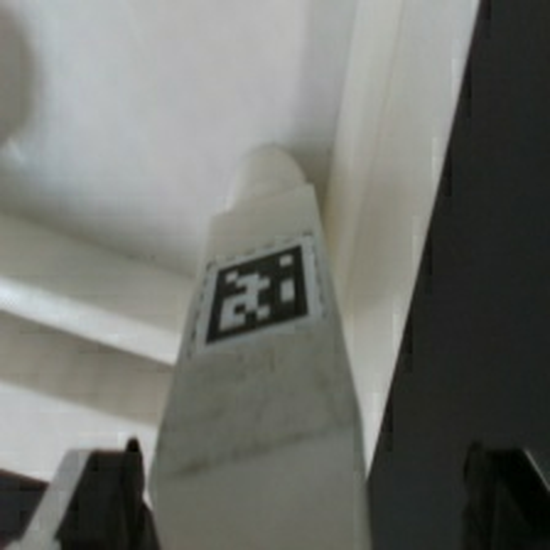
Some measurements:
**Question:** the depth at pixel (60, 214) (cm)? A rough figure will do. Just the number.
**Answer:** 14

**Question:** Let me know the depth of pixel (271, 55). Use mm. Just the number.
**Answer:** 131

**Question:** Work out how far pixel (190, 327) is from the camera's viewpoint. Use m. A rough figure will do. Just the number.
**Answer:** 0.07

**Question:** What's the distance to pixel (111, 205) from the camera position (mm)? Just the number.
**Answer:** 141

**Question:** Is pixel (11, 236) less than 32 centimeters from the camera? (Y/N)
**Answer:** Y

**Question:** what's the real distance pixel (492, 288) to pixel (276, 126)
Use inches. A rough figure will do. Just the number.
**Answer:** 4

